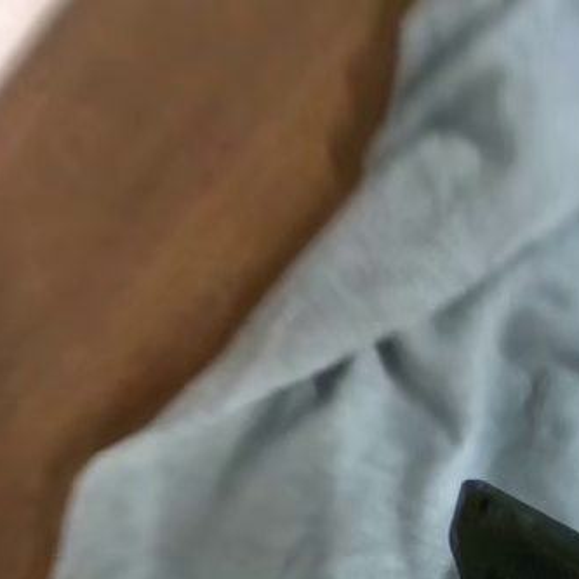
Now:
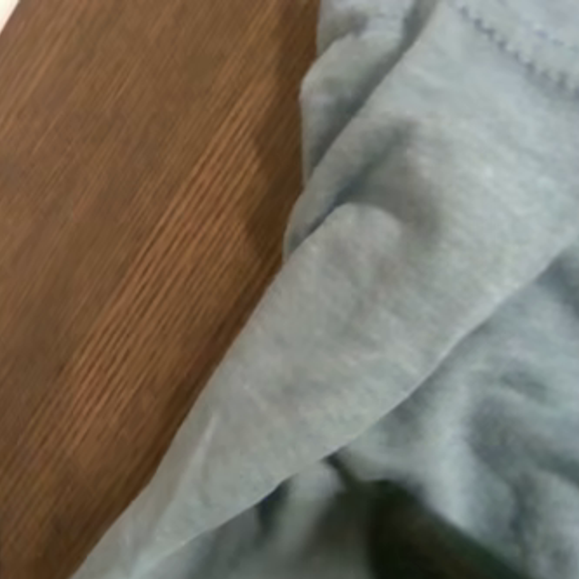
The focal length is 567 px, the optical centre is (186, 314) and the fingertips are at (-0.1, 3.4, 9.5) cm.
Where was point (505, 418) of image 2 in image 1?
[536, 320]
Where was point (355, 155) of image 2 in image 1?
[448, 89]
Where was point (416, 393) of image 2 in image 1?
[470, 292]
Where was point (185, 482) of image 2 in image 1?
[270, 344]
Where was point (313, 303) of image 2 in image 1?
[395, 213]
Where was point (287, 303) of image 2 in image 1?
[371, 211]
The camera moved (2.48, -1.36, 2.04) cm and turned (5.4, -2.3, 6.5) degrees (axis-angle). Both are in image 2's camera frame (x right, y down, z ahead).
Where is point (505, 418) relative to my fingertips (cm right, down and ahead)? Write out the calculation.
In image 1: (536, 320)
Lens distortion: small
With the camera's turn undone = (536, 320) rotated by (-5.4, 2.3, -6.5) degrees = (570, 332)
Shift in y = 332 - 418 = -86 px
Pixels from centre = 332 - 314 = 18 px
Depth = (focal length * move down - pixels from centre * move ahead) / shift = (567 * (-1.36) - 18 * 2.04) / (-86) = (-771.12 - 36.72) / (-86) = -807.84 / (-86) = 9.4 cm
Right of the camera = (x - centre x) * depth / focal length = (505 - 186) * 9.4 / 567 = 5.3 cm
Down from the camera = (y - centre y) * depth / focal length = (418 - 314) * 9.4 / 567 = 1.7 cm
From the fingertips = (right, down, depth) - fingertips = (5.3, 1.7, 9.4) - (-0.1, 3.4, 9.5) = (5.4, -1.7, -0.1) cm
Would closing now pinch that exact spot? no
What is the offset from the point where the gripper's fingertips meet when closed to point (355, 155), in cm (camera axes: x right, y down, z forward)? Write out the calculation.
In image 1: (448, 89)
Lens distortion: small
With the camera's turn undone = (448, 89) rotated by (-5.4, 2.3, -6.5) degrees = (442, 117)
Shift in x = 442 - 355 = 87 px
Pixels from centre = 442 - 186 = 256 px
Depth = (focal length * move right - pixels from centre * move ahead) / shift = (567 * 2.48 - 256 * 2.04) / 87 = (1406.16 - 522.24) / 87 = 883.92 / 87 = 10.2 cm
Right of the camera = (x - centre x) * depth / focal length = (355 - 186) * 10.2 / 567 = 3.0 cm
Down from the camera = (y - centre y) * depth / focal length = (155 - 314) * 10.2 / 567 = -2.9 cm
From the fingertips = (right, down, depth) - fingertips = (3.0, -2.9, 10.2) - (-0.1, 3.4, 9.5) = (3.1, -6.3, 0.7) cm
Would closing now pinch that exact spot? no
